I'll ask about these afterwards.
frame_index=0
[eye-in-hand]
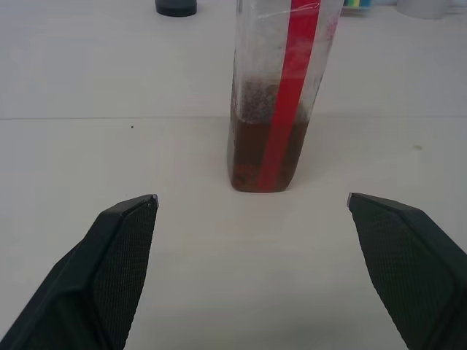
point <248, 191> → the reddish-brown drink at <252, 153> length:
1.3 in
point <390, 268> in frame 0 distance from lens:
3.0 in
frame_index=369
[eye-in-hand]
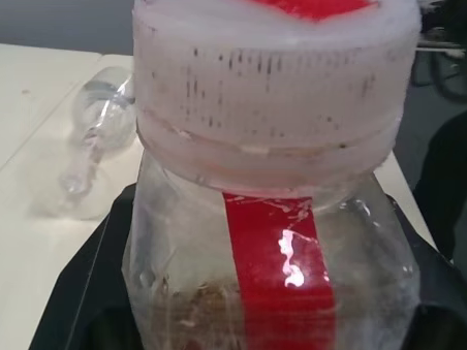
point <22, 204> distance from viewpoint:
13.3 in
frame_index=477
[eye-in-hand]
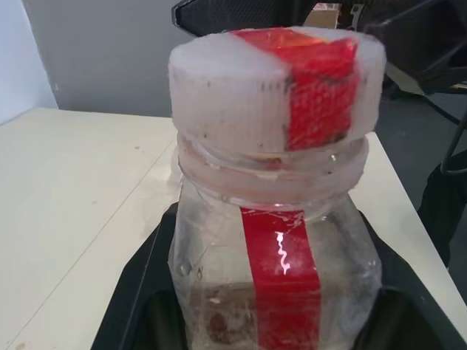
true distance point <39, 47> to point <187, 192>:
35.4 in
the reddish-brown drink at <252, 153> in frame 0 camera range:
6.8 in
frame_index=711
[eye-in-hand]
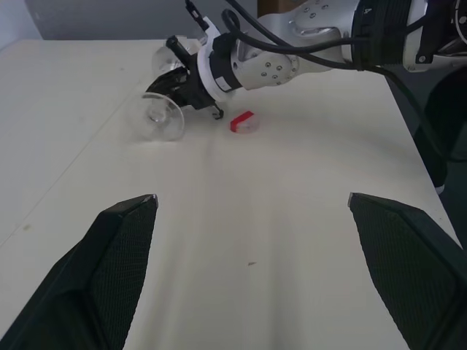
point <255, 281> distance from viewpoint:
8.5 in
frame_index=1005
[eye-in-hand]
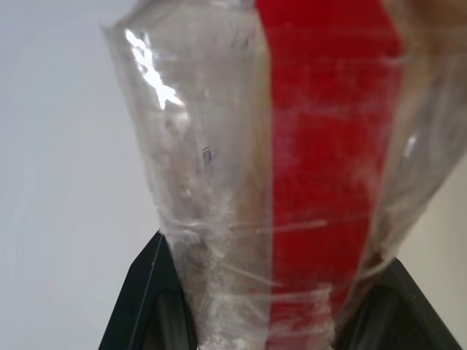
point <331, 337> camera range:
2.7 in
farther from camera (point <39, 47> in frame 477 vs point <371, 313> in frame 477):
point <39, 47> in frame 477
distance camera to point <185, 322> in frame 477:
2.4 in
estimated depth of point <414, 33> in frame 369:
2.4 in
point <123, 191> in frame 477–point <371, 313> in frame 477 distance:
16.0 in
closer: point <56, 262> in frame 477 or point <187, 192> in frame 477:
point <187, 192> in frame 477
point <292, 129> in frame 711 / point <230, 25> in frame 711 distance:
5.4 in
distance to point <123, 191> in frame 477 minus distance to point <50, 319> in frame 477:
6.5 in
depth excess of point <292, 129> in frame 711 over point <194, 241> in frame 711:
4.1 in
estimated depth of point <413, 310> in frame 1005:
2.5 in
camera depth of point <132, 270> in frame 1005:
2.8 in
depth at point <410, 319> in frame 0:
2.7 in
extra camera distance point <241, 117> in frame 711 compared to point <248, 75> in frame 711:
2.2 in
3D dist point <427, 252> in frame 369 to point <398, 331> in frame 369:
0.6 in
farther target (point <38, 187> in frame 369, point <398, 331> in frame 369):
point <38, 187> in frame 369
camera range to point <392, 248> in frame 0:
3.0 in
